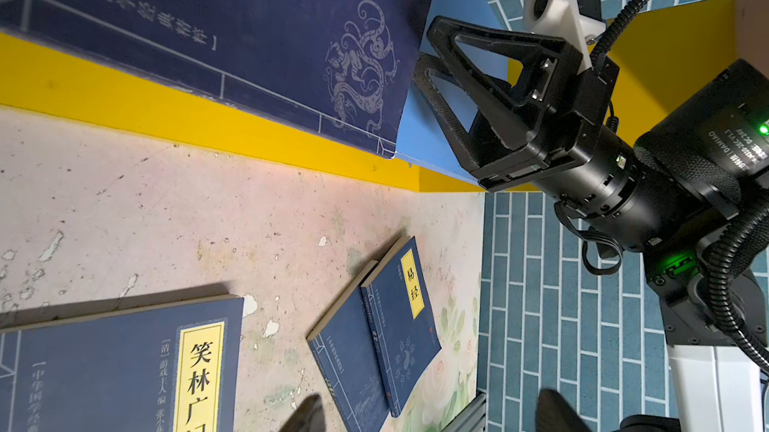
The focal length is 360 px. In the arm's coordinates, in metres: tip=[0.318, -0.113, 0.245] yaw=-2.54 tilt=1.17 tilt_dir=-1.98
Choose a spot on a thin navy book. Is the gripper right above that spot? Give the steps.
Thin navy book: at (341, 334)
Spot straight below the gripper: (36, 311)
Error right in the picture ≈ 0.237 m
Error up in the picture ≈ -0.075 m
Picture right, in the arm's axes = (cos(yaw), sin(yaw)) = (cos(-2.54), sin(-2.54)) = (-0.824, -0.566)
Picture up, in the arm's axes = (-sin(yaw), cos(yaw)) = (0.566, -0.824)
Move = error right × picture right + error up × picture up = 0.237 × (-0.824, -0.566) + (-0.075) × (0.566, -0.824) = (-0.238, -0.072) m
Target = tip + move = (0.318, -0.113) + (-0.238, -0.072) = (0.080, -0.185) m
Length of the move = √((-0.238)² + (-0.072)²) = 0.249 m
Lined up (within 0.02 m)? 0.249 ≥ 0.02, so no
